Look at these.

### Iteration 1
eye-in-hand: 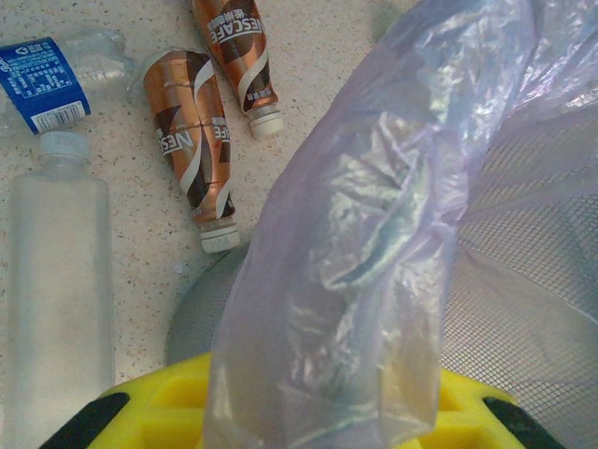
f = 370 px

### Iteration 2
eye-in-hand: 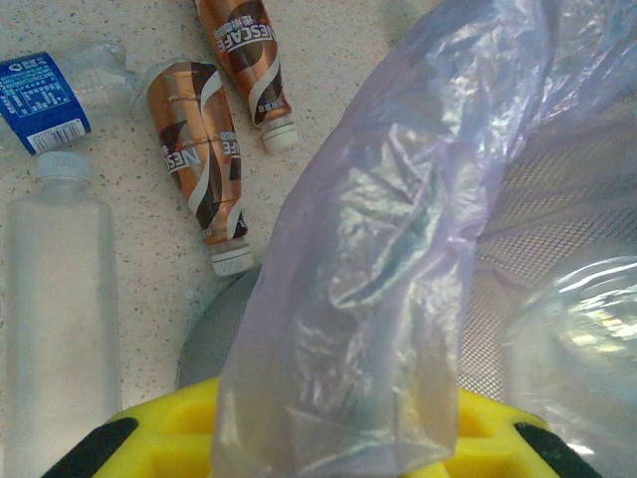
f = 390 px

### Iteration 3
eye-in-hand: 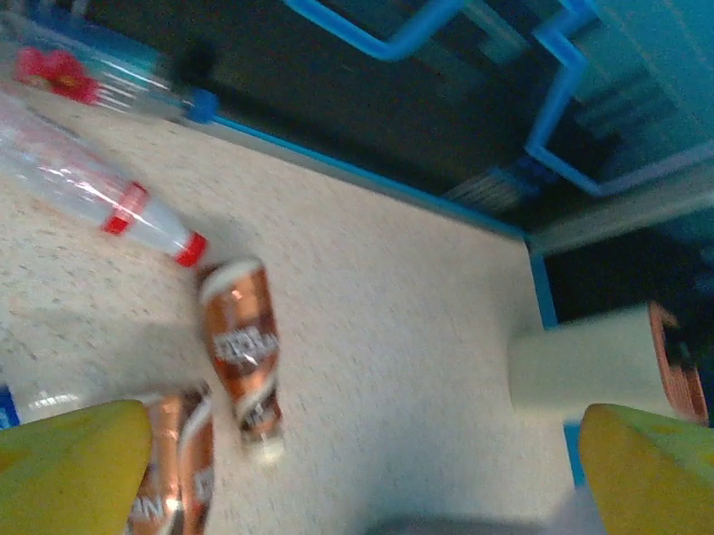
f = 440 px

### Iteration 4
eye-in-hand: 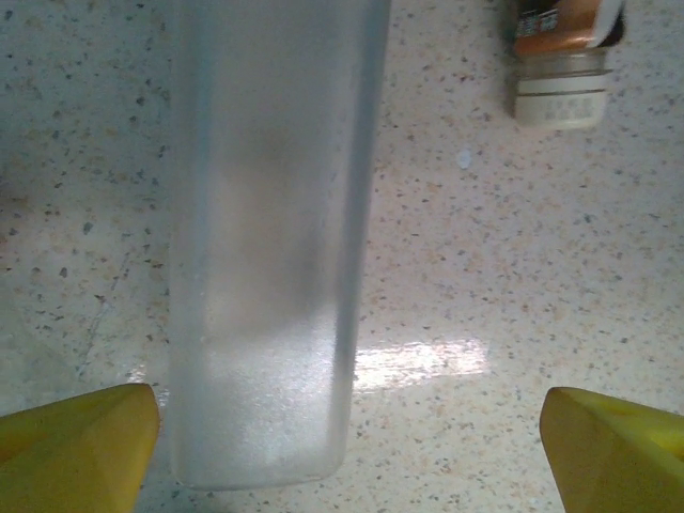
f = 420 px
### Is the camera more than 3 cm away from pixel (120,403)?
Yes.

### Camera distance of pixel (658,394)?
23.3 cm.

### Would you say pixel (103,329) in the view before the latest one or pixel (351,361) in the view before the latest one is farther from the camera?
Pixel (351,361) in the view before the latest one.

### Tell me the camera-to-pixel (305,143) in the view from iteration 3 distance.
51.0 cm.

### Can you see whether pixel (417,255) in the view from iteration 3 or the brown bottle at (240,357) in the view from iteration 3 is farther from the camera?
Pixel (417,255) in the view from iteration 3.

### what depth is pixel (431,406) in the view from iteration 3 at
51.9 cm.

